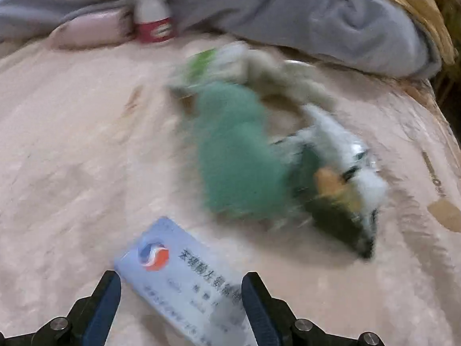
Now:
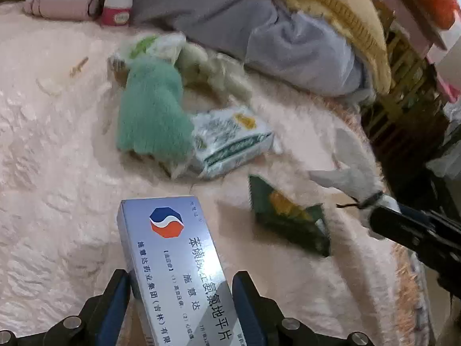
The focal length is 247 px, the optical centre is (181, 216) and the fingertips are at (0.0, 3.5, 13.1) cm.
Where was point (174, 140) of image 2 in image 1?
[273, 193]
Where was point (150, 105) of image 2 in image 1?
[234, 152]
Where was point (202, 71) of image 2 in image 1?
[274, 82]
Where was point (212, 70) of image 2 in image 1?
[286, 80]
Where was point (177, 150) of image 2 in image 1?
[278, 205]
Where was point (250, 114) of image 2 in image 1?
[340, 130]
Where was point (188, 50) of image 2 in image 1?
[253, 61]
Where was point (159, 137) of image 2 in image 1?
[256, 192]
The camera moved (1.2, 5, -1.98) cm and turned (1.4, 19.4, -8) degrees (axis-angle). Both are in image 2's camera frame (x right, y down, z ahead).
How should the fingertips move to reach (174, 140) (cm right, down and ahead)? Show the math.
Match in image 1: (273, 193)
Lens distortion: small
Corrected for the turn = (273, 193) rotated by (-1.4, -19.4, 8) degrees = (187, 207)
Shift in y = 207 - 140 = 67 px
Pixels from centre = 207 - 216 = -9 px
Depth = (focal length * move down - pixels from centre * move ahead) / shift = (247 * 5 - (-9) * (-1.98)) / 67 = (1235 - 17.82) / 67 = 1217.18 / 67 = 18.2 cm
Right of the camera ≈ -0.5 cm
Down from the camera ≈ -5.8 cm
Offset = (right, down, depth) - fingertips = (-0.5, -5.8, 18.2) - (0.0, 3.5, 13.1) = (-0.5, -9.3, 5.1) cm
Would the fingertips close on that exact spot? no
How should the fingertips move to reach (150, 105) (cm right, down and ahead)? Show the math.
Match in image 1: (234, 152)
Lens distortion: too large to triangulate
Depth ≈ 18.0 cm
Right of the camera ≈ -2.5 cm
Down from the camera ≈ -8.8 cm
Offset = (right, down, depth) - fingertips = (-2.5, -8.8, 18.0) - (0.0, 3.5, 13.1) = (-2.5, -12.3, 4.9) cm
Would the fingertips close on that exact spot? no
